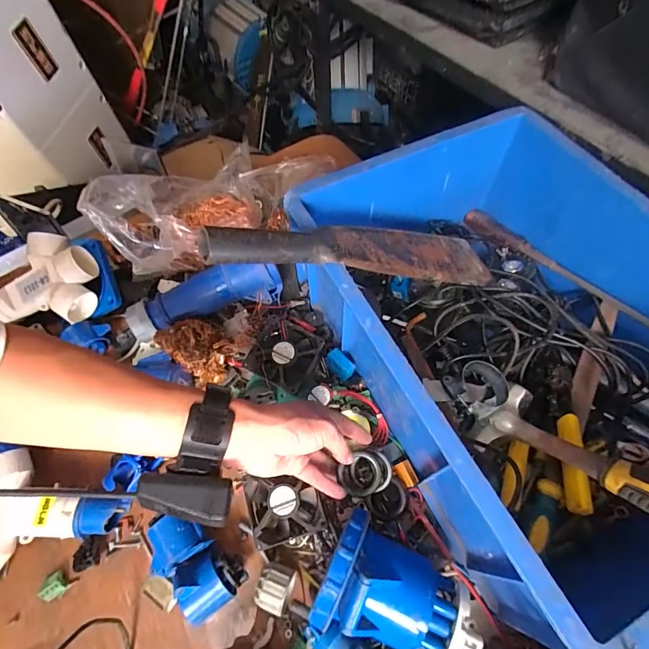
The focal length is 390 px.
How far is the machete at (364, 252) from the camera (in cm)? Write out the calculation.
Endpoints: (199, 237), (482, 261)
Actual size ≈ 31.1 cm
Size in the image = sqrt((482 - 199)^2 + (261 - 237)^2) = 284 px
Distance = focal length * actual size / size in the image = 390 * 31.1 / 284 = 42.7 cm
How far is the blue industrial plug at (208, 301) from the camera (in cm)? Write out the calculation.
Endpoints: (126, 322), (278, 272)
Actual size ≈ 21.6 cm
Size in the image = sqrt((278 - 126)^2 + (322 - 272)^2) = 160 px
Distance = focal length * actual size / size in the image = 390 * 21.6 / 160 = 52.6 cm
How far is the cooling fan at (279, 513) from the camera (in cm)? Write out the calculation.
Endpoints: (248, 515), (325, 515)
Actual size ≈ 8.6 cm
Size in the image = 325 - 248 = 77 px
Distance = focal length * actual size / size in the image = 390 * 8.6 / 77 = 43.6 cm
